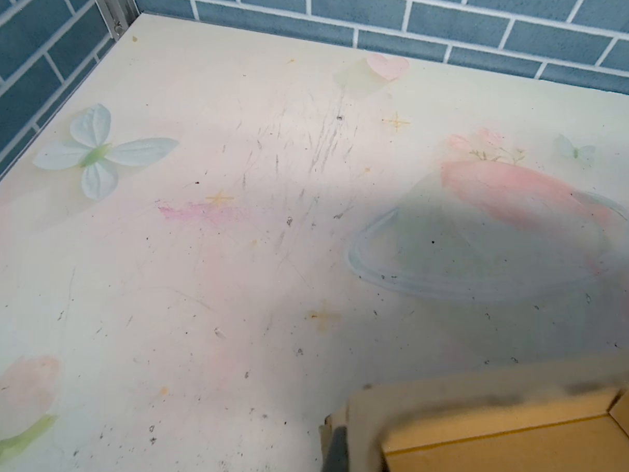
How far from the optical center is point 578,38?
400mm

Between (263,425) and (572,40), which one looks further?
(572,40)

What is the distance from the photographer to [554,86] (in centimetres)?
40.8

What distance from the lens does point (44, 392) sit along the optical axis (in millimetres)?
243

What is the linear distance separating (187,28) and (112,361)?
1.260ft

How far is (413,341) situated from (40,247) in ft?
0.98

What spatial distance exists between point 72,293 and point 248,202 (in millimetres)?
142

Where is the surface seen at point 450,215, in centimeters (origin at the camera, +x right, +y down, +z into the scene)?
(12.6, -1.6, 30.9)

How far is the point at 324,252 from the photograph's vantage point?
0.29 meters

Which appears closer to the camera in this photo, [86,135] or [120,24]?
[86,135]

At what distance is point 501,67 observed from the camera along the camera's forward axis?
0.45m

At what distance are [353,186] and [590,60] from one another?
37.2cm

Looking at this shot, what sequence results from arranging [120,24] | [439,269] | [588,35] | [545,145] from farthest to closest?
[120,24] > [588,35] > [545,145] > [439,269]

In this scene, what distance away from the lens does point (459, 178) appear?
332mm

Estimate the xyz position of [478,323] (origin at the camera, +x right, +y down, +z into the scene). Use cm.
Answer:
(12.8, 6.4, 25.6)

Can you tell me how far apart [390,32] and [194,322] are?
1.343 feet

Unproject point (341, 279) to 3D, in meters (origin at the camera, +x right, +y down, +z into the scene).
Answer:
(0.023, 0.034, 0.278)

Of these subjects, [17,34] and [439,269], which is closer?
[439,269]

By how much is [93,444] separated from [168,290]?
97mm

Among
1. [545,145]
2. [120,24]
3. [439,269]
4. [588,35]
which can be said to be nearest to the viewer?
[439,269]

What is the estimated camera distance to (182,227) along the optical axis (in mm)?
306

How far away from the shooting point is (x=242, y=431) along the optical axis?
22.6 centimetres

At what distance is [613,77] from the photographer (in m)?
0.42
